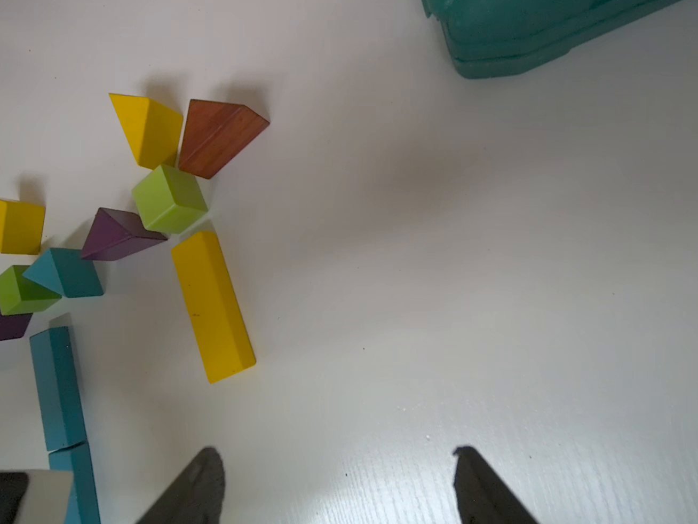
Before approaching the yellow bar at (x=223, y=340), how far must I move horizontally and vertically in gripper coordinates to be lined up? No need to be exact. It's 7 centimeters left and 6 centimeters down in the gripper's frame.
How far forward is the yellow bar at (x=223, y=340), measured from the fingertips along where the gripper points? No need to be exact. About 12 centimeters, forward only.
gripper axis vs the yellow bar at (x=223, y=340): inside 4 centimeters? no
